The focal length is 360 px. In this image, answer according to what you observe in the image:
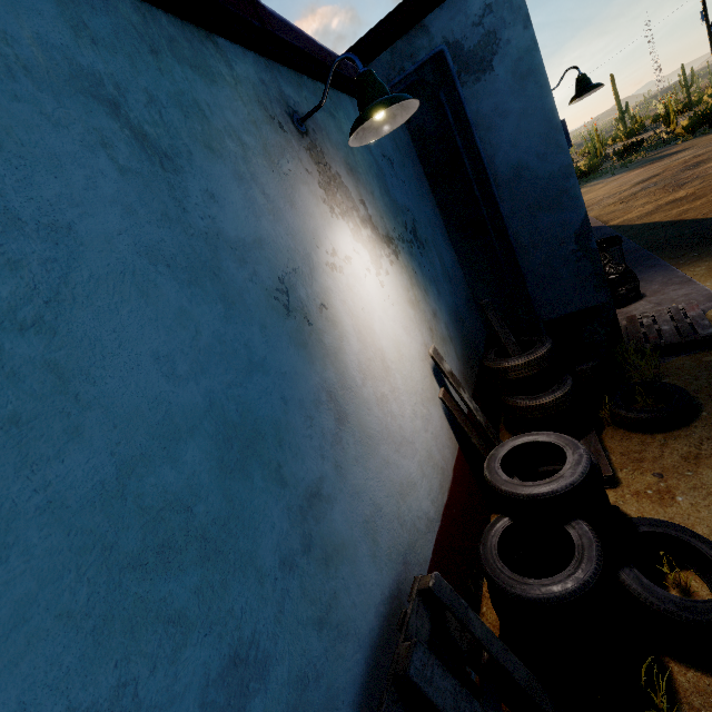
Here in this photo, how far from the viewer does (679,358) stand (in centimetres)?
421

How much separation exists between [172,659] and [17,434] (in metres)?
0.71

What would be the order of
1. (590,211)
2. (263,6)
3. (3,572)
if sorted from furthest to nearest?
(590,211), (263,6), (3,572)

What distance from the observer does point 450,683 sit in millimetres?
1514

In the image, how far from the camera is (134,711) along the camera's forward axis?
86 centimetres

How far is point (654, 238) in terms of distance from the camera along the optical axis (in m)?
8.75

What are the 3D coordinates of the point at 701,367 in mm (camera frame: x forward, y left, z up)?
(3904, -3788, -128)

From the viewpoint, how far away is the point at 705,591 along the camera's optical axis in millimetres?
2158

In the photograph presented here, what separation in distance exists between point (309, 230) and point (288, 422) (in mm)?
1158

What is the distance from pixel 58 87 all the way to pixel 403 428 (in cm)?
222

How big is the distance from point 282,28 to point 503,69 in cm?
307

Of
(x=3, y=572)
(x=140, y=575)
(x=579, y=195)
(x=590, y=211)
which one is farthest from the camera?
(x=590, y=211)

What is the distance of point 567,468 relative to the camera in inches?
88.0

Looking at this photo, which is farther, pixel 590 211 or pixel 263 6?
pixel 590 211

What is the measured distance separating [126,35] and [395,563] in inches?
104

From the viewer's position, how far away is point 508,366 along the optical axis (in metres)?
3.42

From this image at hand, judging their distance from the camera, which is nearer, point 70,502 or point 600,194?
point 70,502

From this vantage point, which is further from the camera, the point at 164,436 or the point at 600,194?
the point at 600,194

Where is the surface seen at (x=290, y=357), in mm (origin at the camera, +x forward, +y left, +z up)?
(1662, 304, -8)

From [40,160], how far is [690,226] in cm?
1175

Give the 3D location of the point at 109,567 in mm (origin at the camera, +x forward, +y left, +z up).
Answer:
(899, 623, -535)

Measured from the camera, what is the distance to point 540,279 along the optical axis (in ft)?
15.9

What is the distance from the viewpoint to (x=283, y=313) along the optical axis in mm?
1700
